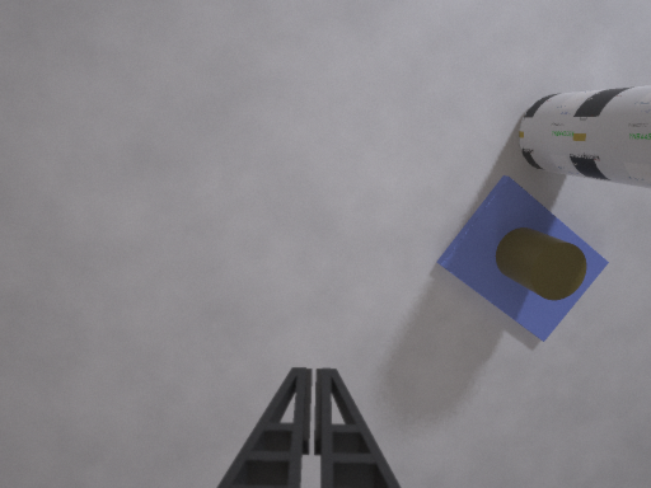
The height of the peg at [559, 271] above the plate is 5 cm.
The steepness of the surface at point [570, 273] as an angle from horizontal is 0 degrees.
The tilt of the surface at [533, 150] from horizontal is 90 degrees.
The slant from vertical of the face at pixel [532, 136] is 0 degrees.
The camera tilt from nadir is 17 degrees.
